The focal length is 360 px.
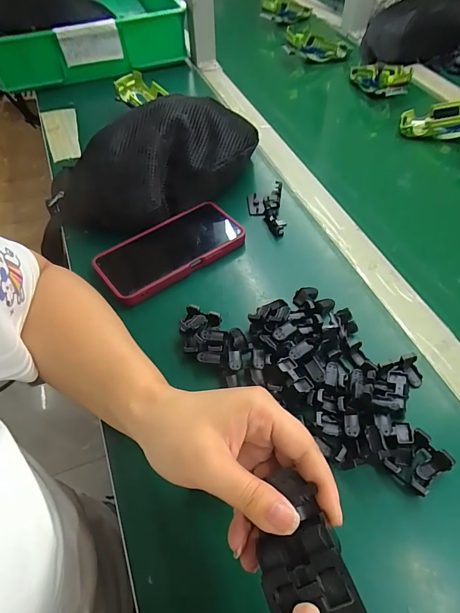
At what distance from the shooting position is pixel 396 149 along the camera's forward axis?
0.600 meters

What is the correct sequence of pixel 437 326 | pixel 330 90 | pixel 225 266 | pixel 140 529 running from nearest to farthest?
pixel 140 529 → pixel 437 326 → pixel 225 266 → pixel 330 90

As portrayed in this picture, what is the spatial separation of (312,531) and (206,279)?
0.957 feet

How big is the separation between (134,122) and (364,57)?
0.531 metres

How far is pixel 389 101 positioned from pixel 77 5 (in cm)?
56.0

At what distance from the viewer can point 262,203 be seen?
483mm

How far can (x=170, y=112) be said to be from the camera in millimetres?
443

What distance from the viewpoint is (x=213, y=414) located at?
200 mm

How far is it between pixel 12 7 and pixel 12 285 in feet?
2.405

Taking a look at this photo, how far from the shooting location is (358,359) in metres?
0.338

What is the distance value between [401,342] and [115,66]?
691 millimetres

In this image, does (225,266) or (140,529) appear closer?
(140,529)

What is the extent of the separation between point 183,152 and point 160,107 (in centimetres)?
5.8

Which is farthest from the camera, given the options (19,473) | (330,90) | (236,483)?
(330,90)

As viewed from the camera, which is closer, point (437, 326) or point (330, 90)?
point (437, 326)

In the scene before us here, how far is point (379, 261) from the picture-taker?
41.6cm

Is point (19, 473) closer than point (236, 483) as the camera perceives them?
No

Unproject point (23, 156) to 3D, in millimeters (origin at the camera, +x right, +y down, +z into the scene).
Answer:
(-487, -344, 905)

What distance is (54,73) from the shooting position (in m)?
0.693

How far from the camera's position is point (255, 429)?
0.653ft

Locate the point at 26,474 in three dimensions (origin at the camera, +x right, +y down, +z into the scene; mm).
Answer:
(-136, 113, 228)

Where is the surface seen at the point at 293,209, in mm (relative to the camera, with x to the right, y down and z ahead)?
(82, -118, 482)

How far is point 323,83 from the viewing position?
2.573 feet
